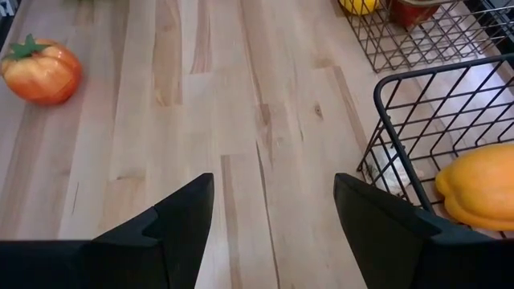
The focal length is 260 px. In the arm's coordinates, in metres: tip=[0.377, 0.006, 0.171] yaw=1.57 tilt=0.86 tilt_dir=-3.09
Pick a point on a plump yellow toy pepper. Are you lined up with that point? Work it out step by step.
Plump yellow toy pepper: at (475, 181)
Where the gripper would land if lowered straight down: (277, 245)
Error right in the picture ~ 0.174 m
Error up in the picture ~ 0.044 m
Picture right, in the arm's axes = (cos(yaw), sin(yaw)) = (cos(1.57), sin(1.57)) = (0.001, 1.000)
Picture up, in the arm's axes = (-sin(yaw), cos(yaw)) = (-1.000, 0.001)
Move = error right * picture right + error up * picture up = 0.174 * (0.001, 1.000) + 0.044 * (-1.000, 0.001) = (-0.044, 0.174) m
New position = tip + move = (0.377, 0.006) + (-0.044, 0.174) = (0.333, 0.180) m
Length of the move = sqrt((-0.044)**2 + 0.174**2) = 0.179 m
Lined up (within 0.02 m)? 0.179 >= 0.02, so no
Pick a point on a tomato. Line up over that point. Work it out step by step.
Tomato: at (42, 67)
Where the gripper would land if lowered straight down: (277, 245)
Error right in the picture ~ -0.269 m
Error up in the picture ~ 0.187 m
Picture right, in the arm's axes = (cos(yaw), sin(yaw)) = (cos(1.57), sin(1.57)) = (0.001, 1.000)
Picture up, in the arm's axes = (-sin(yaw), cos(yaw)) = (-1.000, 0.001)
Move = error right * picture right + error up * picture up = -0.269 * (0.001, 1.000) + 0.187 * (-1.000, 0.001) = (-0.187, -0.269) m
New position = tip + move = (0.377, 0.006) + (-0.187, -0.269) = (0.190, -0.263) m
Length of the move = sqrt((-0.187)**2 + (-0.269)**2) = 0.328 m
Lined up before moving (within 0.02 m)? 0.328 >= 0.02, so no
